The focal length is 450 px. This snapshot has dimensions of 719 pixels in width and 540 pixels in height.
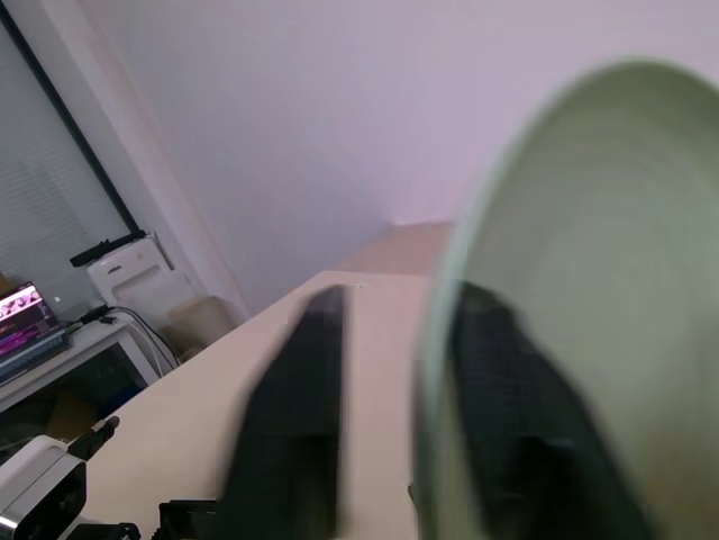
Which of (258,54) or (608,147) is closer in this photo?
(608,147)

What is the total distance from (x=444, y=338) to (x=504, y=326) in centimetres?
1.0

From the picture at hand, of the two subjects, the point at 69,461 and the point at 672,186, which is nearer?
the point at 672,186

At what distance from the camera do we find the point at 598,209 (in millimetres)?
132

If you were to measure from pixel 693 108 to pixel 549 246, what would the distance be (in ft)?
0.222

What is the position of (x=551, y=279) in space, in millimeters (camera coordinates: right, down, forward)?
(55, 3, 124)

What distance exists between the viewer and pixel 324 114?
0.852 meters

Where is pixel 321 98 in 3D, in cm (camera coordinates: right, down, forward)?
(-5.9, -32.1, 83.2)

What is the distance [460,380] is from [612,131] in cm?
10.4

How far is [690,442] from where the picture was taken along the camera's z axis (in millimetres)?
140

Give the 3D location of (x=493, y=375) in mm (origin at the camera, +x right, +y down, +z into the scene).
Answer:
(22, 16, 68)

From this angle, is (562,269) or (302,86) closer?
(562,269)

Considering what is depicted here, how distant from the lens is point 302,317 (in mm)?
84

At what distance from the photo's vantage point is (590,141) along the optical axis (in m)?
0.127

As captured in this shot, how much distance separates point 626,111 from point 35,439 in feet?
0.909

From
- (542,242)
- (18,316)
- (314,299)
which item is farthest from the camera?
(18,316)

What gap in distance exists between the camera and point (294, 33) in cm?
78.9

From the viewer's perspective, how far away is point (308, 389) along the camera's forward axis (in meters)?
0.068

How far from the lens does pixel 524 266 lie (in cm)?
11.9

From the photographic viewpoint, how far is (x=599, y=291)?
0.132 meters

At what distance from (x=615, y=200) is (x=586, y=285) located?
0.029m

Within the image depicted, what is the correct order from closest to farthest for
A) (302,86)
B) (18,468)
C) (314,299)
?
(314,299)
(18,468)
(302,86)

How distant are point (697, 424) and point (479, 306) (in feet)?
0.385
